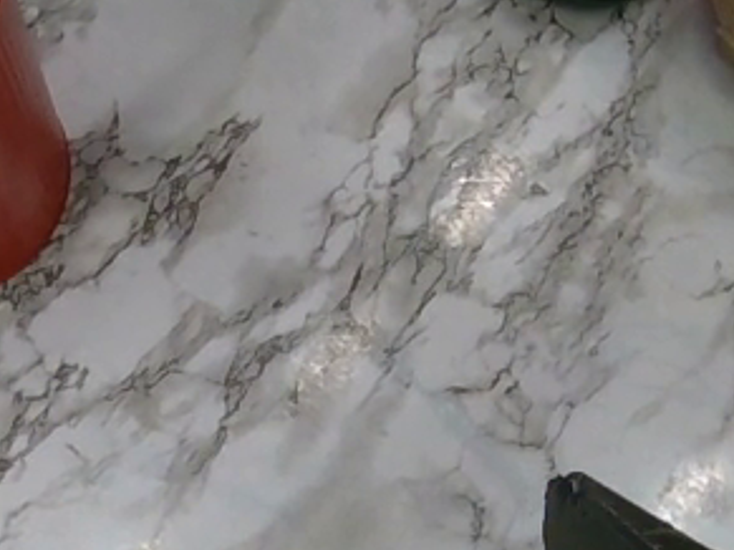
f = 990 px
Which of pixel column 387, row 450 and pixel column 556, row 8 is at the front, depth-wise? Pixel column 387, row 450.
Identify whichever of pixel column 707, row 1 and pixel column 591, row 415 lies farther from the camera. Pixel column 707, row 1.
does pixel column 172, row 316 sit further than 270 mm away from the lens Yes.
At what distance from the camera does pixel column 586, row 51 appear? About 440 mm.
